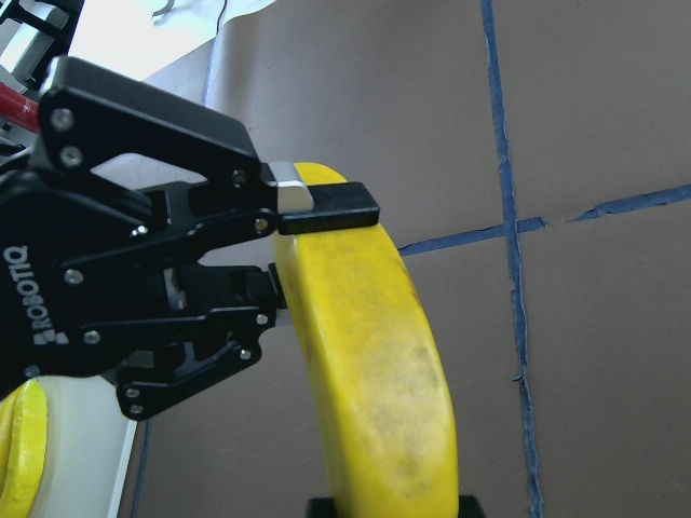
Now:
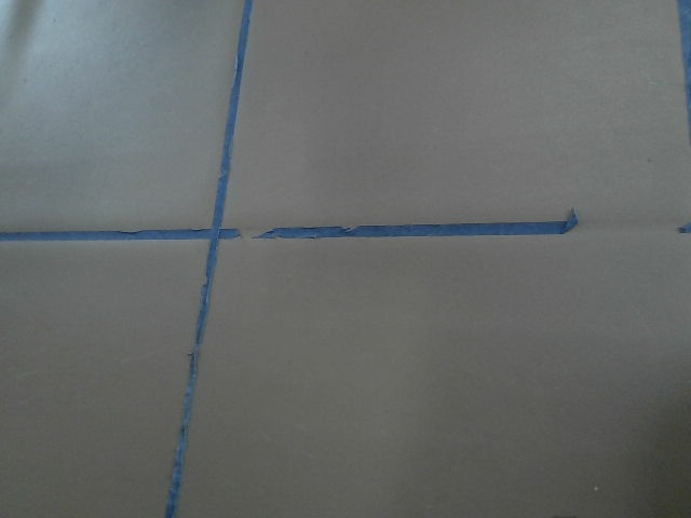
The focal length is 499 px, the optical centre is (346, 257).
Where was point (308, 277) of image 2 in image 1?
[673, 254]
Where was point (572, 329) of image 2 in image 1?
out of view
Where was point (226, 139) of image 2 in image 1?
[495, 123]
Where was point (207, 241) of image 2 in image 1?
[503, 238]
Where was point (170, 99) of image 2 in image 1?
[412, 103]
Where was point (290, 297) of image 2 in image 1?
[653, 284]
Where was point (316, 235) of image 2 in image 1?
[668, 199]
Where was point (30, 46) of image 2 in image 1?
[250, 100]
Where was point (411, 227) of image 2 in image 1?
out of view
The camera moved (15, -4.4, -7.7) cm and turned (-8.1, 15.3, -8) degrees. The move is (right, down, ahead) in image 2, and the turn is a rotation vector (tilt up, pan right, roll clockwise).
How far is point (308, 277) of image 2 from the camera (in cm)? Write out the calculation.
Same point in image 1: (673, 254)
Lens distortion: small
Corrected for the turn = (673, 254) rotated by (8.1, -15.3, 8) degrees = (511, 219)
Parallax in x = 511 - 308 = 203 px
Pixels from centre = 511 - 346 = 165 px
Depth = (focal length × move right - pixels from centre × move ahead) / parallax = (499 × 15 - 165 × (-7.7)) / 203 = (7485 - (-1270.5)) / 203 = 8755.5 / 203 = 43.1 cm
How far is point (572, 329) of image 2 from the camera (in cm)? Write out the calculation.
Same point in image 1: out of view, so can't triangulate
Depth ≈ 35.9 cm
